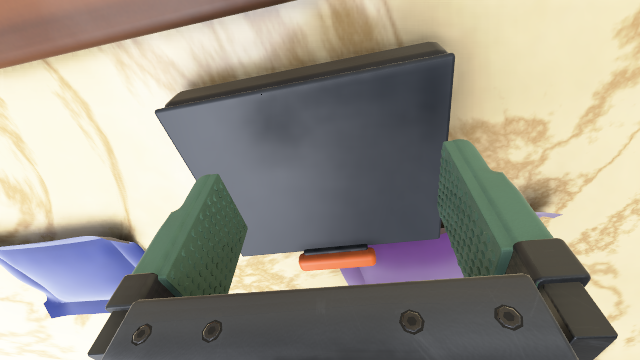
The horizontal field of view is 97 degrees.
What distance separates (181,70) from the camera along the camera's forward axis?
17.2 centimetres

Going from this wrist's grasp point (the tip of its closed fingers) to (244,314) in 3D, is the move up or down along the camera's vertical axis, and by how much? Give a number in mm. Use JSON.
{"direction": "down", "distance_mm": 26}

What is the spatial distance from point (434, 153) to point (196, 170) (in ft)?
0.471

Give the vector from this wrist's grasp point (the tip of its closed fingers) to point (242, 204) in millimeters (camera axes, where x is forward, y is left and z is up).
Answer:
(64, 58, -12)

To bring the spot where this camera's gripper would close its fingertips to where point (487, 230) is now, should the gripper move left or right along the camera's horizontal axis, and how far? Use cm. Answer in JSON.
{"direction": "right", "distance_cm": 4.2}

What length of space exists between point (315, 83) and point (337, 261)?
5.23 inches

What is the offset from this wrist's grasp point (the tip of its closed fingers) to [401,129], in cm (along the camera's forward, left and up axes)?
(2.2, -3.9, 3.2)

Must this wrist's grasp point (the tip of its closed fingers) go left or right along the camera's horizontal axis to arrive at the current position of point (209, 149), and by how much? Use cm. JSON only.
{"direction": "left", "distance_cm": 7.0}

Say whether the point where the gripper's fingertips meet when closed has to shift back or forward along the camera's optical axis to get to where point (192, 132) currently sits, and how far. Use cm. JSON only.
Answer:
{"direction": "forward", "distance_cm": 3.0}

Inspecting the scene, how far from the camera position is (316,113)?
0.150 m

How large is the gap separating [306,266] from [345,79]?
143mm

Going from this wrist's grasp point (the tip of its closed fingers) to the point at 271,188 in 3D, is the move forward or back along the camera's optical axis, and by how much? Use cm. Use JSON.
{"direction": "forward", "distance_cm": 5.3}

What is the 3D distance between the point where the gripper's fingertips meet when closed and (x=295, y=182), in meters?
0.054

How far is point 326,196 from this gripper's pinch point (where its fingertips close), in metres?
0.056

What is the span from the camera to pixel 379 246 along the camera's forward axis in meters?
0.251

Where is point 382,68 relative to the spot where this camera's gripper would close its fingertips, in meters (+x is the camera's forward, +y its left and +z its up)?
(0.003, -0.024, 0.058)

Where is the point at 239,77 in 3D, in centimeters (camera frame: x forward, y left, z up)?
(17.3, 4.9, 6.2)

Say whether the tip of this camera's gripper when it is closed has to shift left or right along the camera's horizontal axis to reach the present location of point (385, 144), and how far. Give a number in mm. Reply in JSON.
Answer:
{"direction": "right", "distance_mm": 32}

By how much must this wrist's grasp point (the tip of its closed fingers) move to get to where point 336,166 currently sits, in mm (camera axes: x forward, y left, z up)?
(40, -5, 13)

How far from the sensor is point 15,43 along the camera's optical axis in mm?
152
